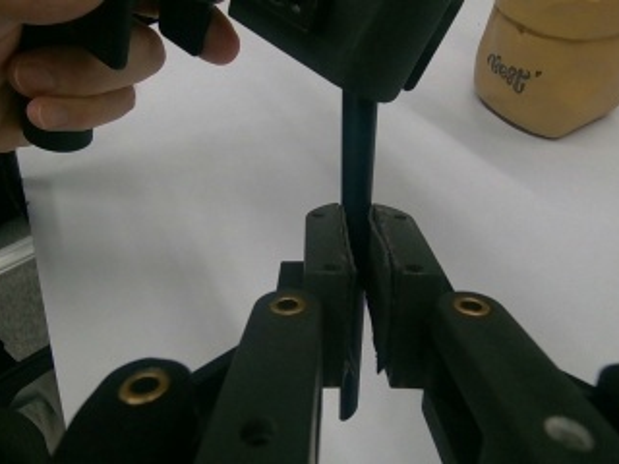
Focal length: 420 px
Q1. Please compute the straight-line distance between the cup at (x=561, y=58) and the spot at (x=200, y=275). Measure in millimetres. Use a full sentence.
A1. distance from the cup at (x=561, y=58) to the spot at (x=200, y=275) is roughly 209 mm

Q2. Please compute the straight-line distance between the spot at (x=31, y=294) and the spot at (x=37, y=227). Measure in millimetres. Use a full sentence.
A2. distance from the spot at (x=31, y=294) to the spot at (x=37, y=227) is roughly 901 mm

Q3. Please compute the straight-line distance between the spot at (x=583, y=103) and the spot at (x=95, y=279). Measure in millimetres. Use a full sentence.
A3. distance from the spot at (x=583, y=103) to the spot at (x=95, y=279) is roughly 272 mm

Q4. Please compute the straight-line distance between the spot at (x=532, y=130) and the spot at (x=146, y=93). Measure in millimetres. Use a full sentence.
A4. distance from the spot at (x=532, y=130) to the spot at (x=146, y=93) is roughly 283 mm

